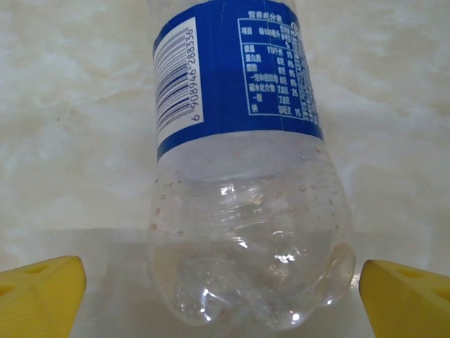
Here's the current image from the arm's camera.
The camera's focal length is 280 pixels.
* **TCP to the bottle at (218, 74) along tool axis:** 1.2cm.
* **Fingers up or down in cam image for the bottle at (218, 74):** Up.
